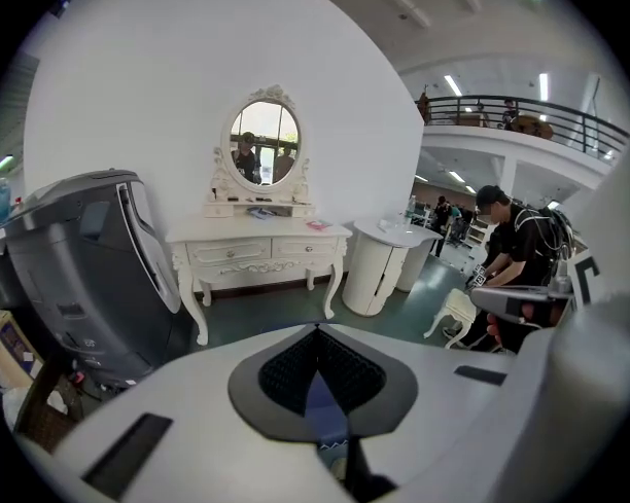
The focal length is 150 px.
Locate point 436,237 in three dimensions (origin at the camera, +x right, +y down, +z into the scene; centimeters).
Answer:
(130.3, -15.3, 140.5)

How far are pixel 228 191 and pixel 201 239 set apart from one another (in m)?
0.451

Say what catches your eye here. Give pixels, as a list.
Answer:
- blue stool (324, 407)

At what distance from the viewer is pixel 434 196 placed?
4.864 m

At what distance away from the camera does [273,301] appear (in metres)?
1.337

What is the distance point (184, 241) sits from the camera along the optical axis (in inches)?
22.18

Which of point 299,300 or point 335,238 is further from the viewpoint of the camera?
point 299,300

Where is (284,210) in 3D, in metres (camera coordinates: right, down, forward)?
(-0.210, -0.286, 1.042)

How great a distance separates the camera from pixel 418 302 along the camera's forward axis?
1.577m

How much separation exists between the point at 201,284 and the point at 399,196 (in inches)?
86.67

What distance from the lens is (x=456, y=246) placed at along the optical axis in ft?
13.844

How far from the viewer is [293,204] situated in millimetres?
1029

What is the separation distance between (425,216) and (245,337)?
20.976ft

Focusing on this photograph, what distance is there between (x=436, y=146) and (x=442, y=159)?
3.822ft

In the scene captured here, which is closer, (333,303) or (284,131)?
(284,131)

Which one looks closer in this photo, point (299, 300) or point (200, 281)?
point (200, 281)

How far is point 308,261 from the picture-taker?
2.975ft

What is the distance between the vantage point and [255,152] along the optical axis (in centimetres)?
87.6
